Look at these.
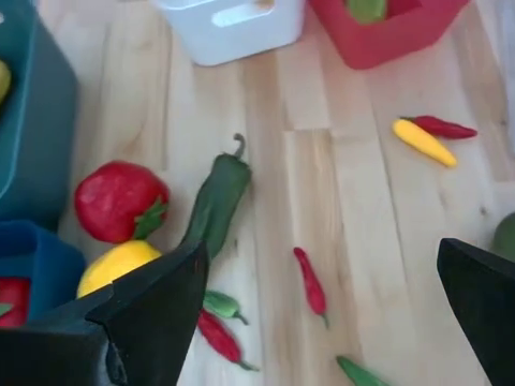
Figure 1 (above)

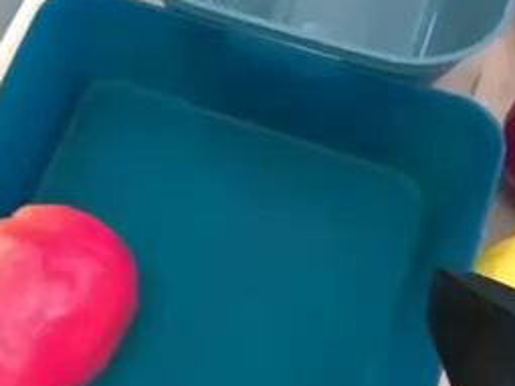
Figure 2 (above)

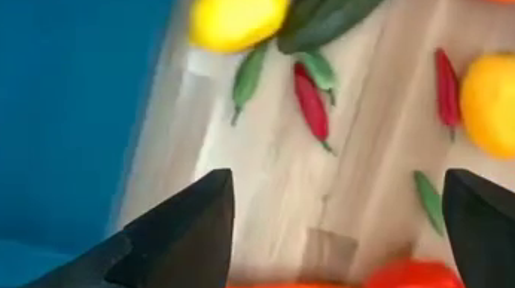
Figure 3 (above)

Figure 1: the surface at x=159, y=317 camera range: 7.8 centimetres
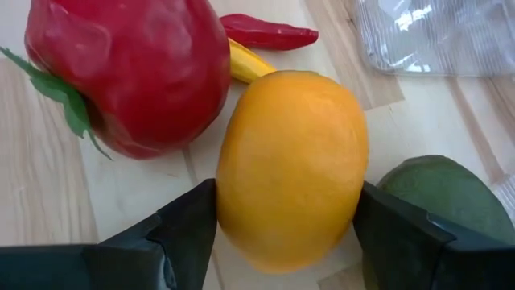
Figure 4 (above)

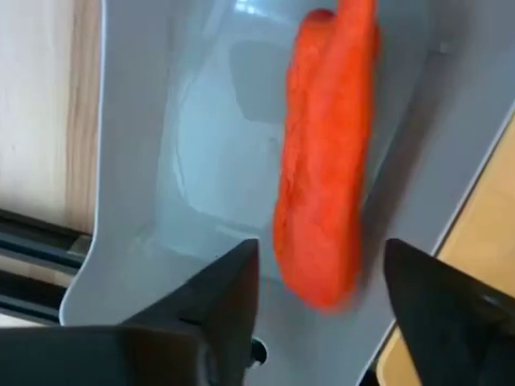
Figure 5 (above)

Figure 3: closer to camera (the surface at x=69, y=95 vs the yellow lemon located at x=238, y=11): the yellow lemon located at x=238, y=11
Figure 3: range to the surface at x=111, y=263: 6.8 centimetres
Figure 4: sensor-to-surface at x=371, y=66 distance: 15.9 centimetres
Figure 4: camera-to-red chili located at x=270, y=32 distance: 13.9 centimetres
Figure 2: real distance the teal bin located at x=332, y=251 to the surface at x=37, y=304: 13.5 centimetres
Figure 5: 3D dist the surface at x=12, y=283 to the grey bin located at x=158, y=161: 15.1 centimetres
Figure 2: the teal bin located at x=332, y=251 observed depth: 30.0 centimetres
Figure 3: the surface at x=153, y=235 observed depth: 7.6 centimetres
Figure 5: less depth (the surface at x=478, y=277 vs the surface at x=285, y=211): the surface at x=285, y=211
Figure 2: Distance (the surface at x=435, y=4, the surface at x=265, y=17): 8.1 centimetres
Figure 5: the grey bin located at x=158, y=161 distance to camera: 20.7 centimetres
